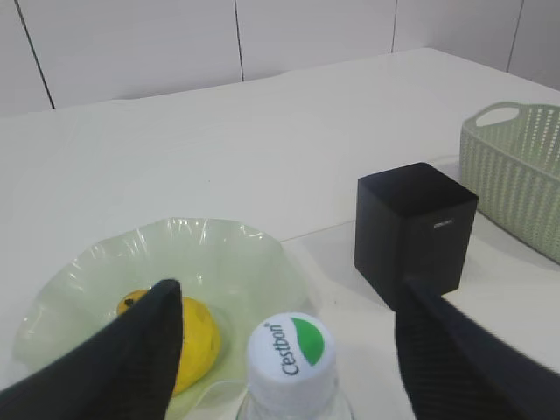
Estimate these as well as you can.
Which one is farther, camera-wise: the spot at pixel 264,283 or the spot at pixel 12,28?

Comparing how far the spot at pixel 264,283 and the spot at pixel 12,28 are from the camera, the farther is the spot at pixel 12,28.

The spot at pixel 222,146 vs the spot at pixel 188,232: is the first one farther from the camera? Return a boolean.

True

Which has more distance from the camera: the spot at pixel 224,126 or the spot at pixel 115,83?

As for the spot at pixel 115,83 and the spot at pixel 224,126, the farther away is the spot at pixel 115,83.

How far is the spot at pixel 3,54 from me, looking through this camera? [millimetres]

The spot at pixel 3,54 appears at a camera distance of 810 mm.

